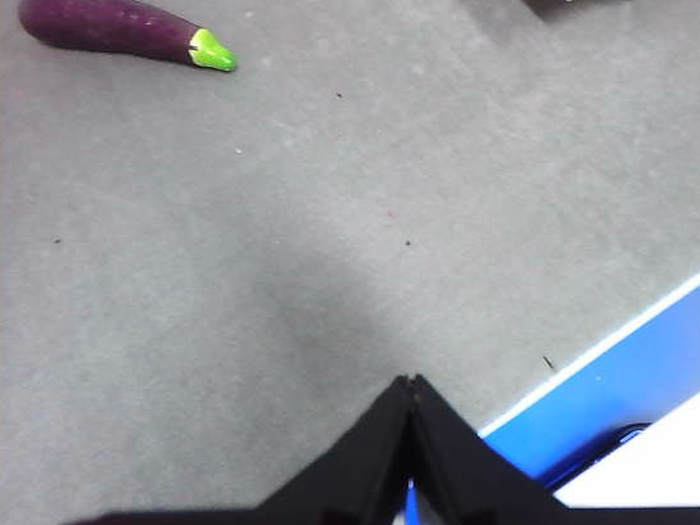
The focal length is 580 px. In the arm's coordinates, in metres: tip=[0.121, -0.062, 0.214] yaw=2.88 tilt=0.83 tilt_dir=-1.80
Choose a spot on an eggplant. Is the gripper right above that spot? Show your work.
Eggplant: pixel (67, 16)
Spot straight below the gripper: (427, 513)
Error right in the image ≈ -0.255 m
Error up in the image ≈ 0.332 m
Image right, in the arm's axes = (cos(yaw), sin(yaw)) = (cos(2.88), sin(2.88)) = (-0.966, 0.259)
Image up, in the arm's axes = (-sin(yaw), cos(yaw)) = (-0.259, -0.966)
Move = error right × image right + error up × image up = -0.255 × (-0.966, 0.259) + 0.332 × (-0.259, -0.966) = (0.160, -0.387) m
Goal = tip + move = (0.121, -0.062) + (0.160, -0.387) = (0.281, -0.449) m
Distance to move = √(0.160² + (-0.387)²) = 0.419 m
Lined up (within 0.02 m)? 0.419 ≥ 0.02, so no
